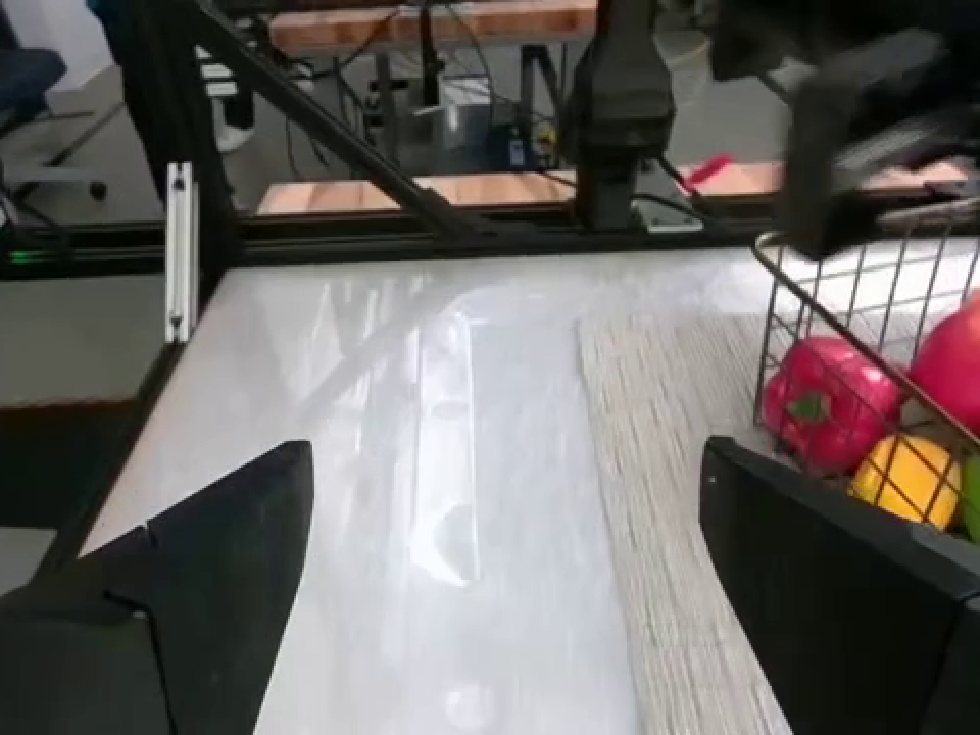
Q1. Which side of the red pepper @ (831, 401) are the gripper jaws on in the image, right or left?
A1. left

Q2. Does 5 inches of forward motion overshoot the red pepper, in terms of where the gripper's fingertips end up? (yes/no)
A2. no

